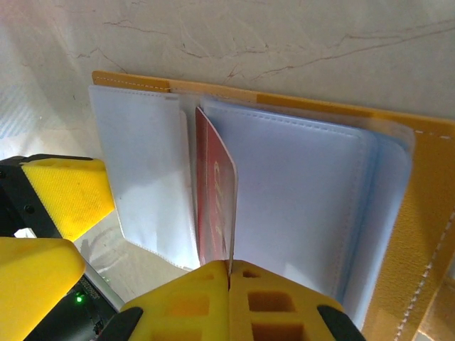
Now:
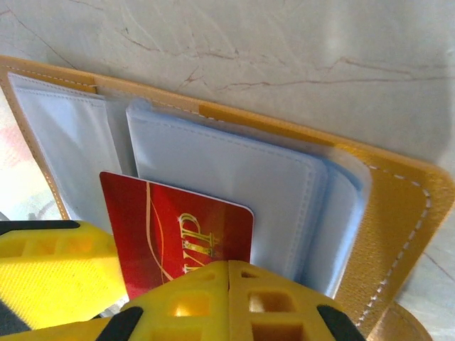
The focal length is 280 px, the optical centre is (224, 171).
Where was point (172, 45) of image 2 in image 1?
[218, 50]
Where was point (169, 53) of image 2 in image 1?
[215, 57]
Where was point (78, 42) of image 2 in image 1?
[146, 62]
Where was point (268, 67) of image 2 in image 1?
[291, 53]
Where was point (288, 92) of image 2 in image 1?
[308, 71]
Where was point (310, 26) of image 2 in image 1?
[320, 16]
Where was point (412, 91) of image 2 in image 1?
[404, 50]
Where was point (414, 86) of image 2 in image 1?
[404, 46]
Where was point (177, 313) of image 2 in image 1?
moved
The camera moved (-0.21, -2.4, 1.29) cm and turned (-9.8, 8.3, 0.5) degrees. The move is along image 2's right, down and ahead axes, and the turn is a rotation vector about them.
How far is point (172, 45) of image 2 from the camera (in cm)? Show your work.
Same point in image 1: (218, 50)
Lens distortion: small
Corrected for the turn = (218, 50) rotated by (9.8, -8.3, -0.5) degrees = (173, -14)
Disparity in y = -14 - 45 = -59 px
Pixels from centre = -14 - 171 = -185 px
Depth = (focal length * move down - pixels from centre * move ahead) / disparity = (280 * (-2.4) - (-185) * 1.29) / (-59) = (-672 - (-238.65)) / (-59) = -433.35 / (-59) = 7.3 cm
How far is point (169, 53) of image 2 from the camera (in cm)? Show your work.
Same point in image 1: (215, 57)
Lens distortion: small
Corrected for the turn = (215, 57) rotated by (9.8, -8.3, -0.5) degrees = (170, -6)
Disparity in y = -6 - 53 = -59 px
Pixels from centre = -6 - 171 = -177 px
Depth = (focal length * move down - pixels from centre * move ahead) / disparity = (280 * (-2.4) - (-177) * 1.29) / (-59) = (-672 - (-228.33)) / (-59) = -443.67 / (-59) = 7.5 cm
